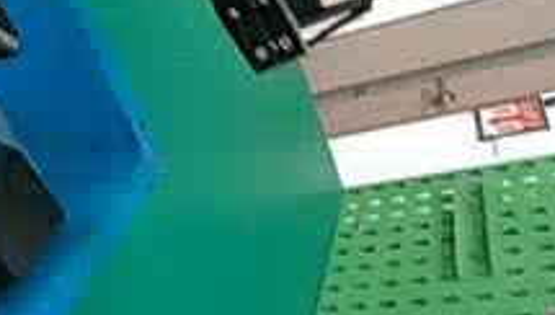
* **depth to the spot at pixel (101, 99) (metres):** 0.38
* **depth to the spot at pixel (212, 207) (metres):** 0.67
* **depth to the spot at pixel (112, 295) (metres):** 0.46
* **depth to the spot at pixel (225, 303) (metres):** 0.64
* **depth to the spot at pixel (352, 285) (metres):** 0.95
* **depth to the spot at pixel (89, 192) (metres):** 0.37
